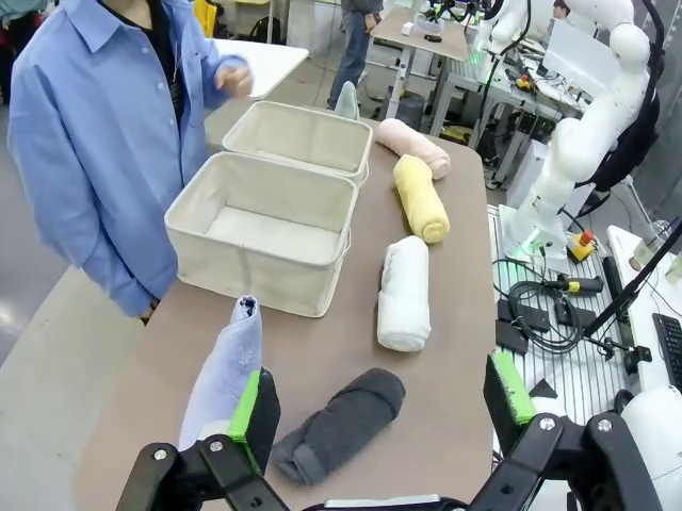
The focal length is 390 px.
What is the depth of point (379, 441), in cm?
52.7
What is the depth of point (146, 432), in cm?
47.1
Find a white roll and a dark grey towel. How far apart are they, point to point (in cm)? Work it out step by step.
White roll: at (403, 322), depth: about 58.7 cm
Dark grey towel: at (335, 433), depth: about 45.5 cm
Difference in the image plane: about 16.2 cm
Depth difference = 58.7 - 45.5 = 13.2 cm
Straight-line distance = sqrt(difference in the image plane^2 + depth difference^2) = sqrt(16.2^2 + 13.2^2) = 20.9 cm
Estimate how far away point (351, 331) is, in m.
0.647
